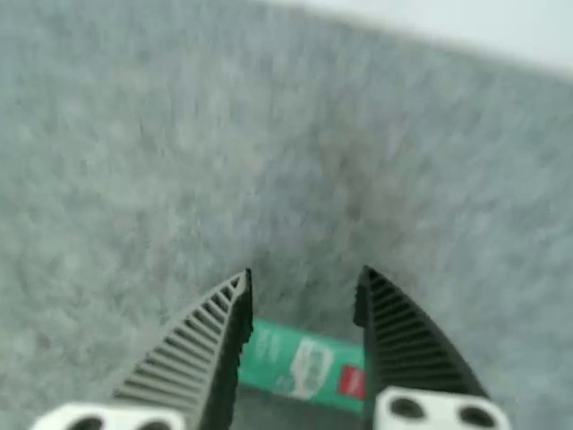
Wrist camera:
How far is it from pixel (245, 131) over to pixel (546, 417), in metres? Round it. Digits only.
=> 0.17
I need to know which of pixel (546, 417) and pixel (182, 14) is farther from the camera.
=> pixel (182, 14)
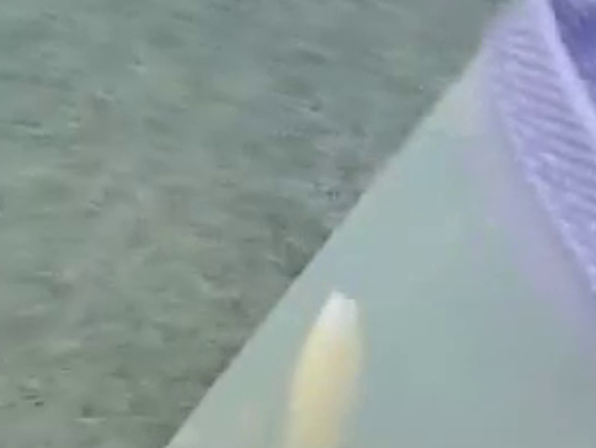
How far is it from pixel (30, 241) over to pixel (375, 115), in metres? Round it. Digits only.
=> 0.17
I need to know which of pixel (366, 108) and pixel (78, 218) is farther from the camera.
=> pixel (366, 108)
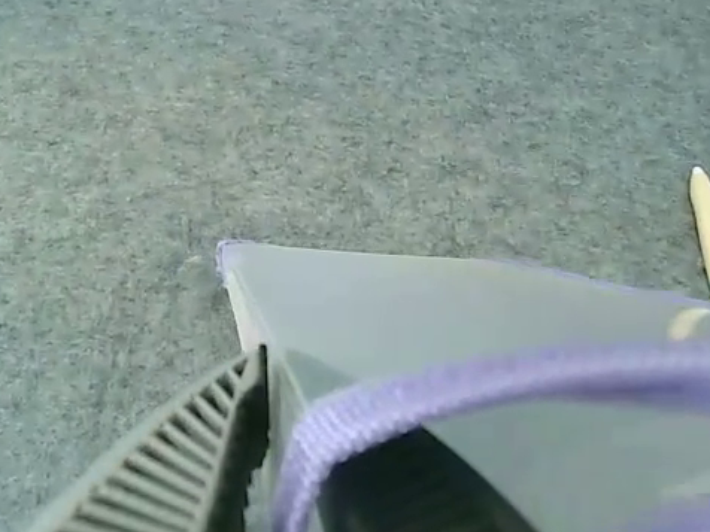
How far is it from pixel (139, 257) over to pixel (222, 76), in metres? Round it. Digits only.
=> 0.12
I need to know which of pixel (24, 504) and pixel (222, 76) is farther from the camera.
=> pixel (222, 76)
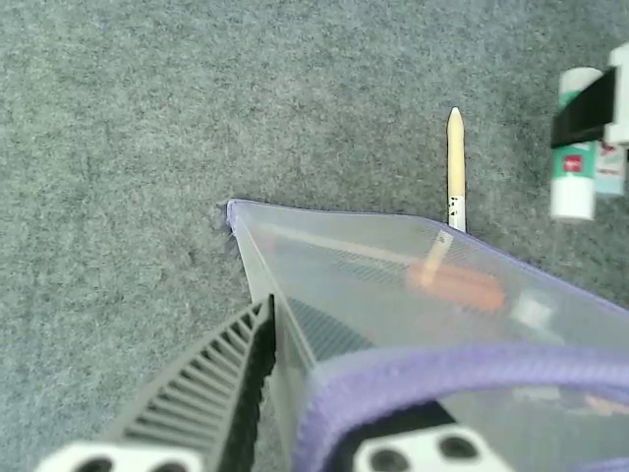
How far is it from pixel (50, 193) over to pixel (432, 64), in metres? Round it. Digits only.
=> 0.27
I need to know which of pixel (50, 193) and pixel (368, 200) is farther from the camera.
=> pixel (368, 200)
